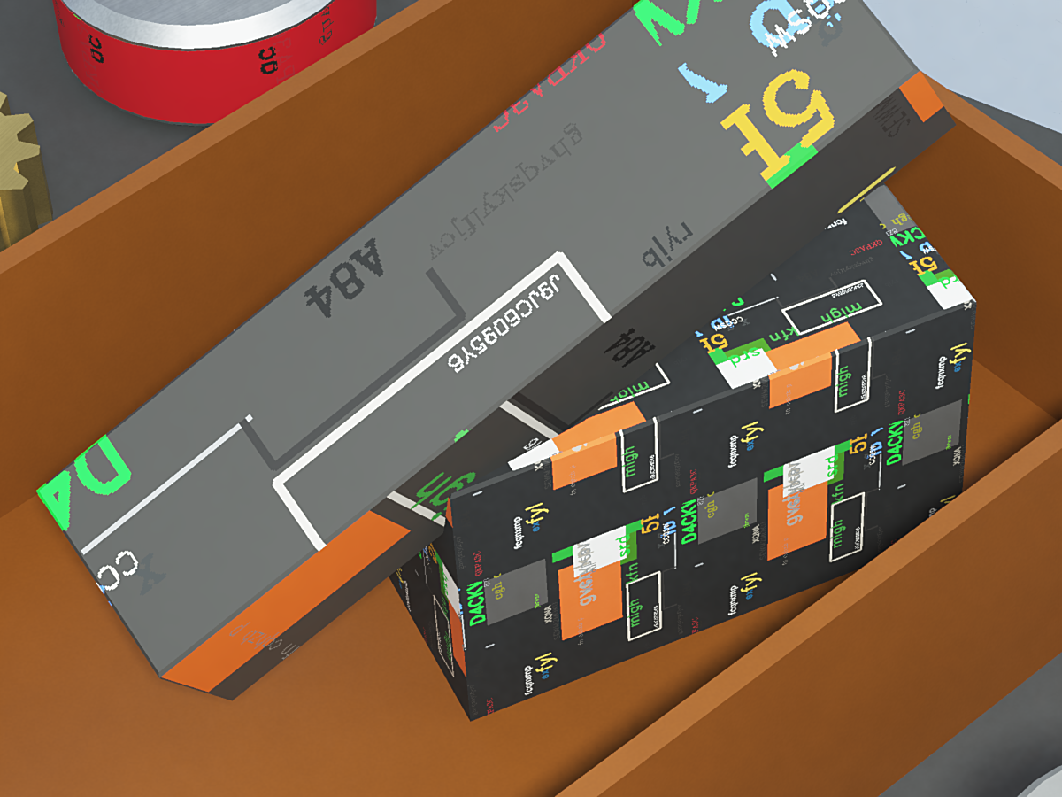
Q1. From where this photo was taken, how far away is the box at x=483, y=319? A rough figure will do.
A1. 689 mm

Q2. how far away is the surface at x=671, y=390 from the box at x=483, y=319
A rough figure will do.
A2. 55 mm

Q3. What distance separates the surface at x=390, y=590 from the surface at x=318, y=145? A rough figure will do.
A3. 107 mm

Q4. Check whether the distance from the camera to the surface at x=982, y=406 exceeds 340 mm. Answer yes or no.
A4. yes

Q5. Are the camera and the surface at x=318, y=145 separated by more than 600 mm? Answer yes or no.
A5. yes

